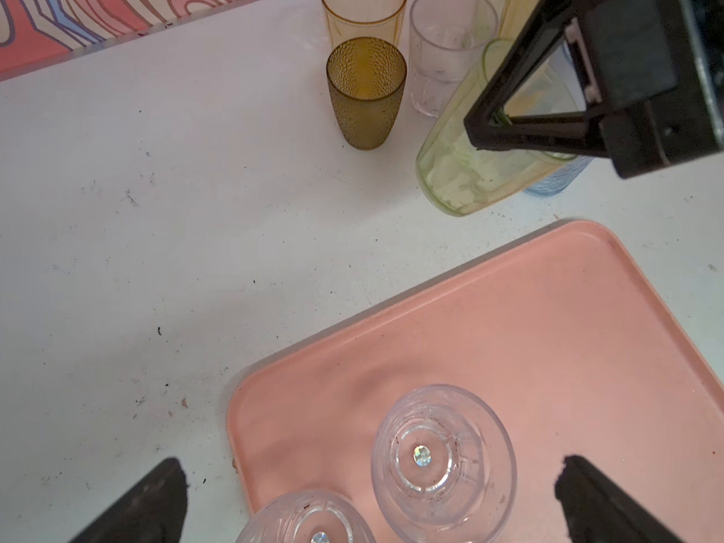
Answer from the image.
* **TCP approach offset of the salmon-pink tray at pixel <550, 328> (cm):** 22.0
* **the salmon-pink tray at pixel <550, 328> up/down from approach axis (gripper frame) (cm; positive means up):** -11.5
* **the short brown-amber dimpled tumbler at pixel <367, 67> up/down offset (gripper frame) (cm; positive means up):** 7.9
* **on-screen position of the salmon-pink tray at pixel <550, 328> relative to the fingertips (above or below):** above
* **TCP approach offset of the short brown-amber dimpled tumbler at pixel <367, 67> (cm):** 36.6
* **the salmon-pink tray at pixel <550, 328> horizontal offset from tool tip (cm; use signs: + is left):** -16.2
